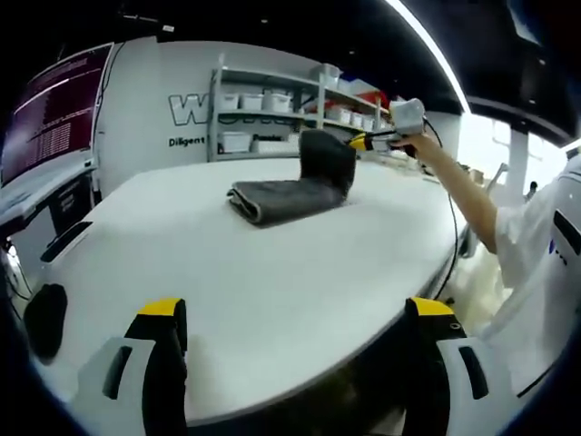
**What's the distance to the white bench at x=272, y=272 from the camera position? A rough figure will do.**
19 centimeters

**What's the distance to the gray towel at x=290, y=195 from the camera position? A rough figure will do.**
34 centimeters

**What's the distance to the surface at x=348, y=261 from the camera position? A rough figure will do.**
22 centimeters

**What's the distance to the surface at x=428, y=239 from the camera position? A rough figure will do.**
27 centimeters

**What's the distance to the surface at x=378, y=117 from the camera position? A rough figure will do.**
323 centimeters

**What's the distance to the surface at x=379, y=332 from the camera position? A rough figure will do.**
13 centimeters

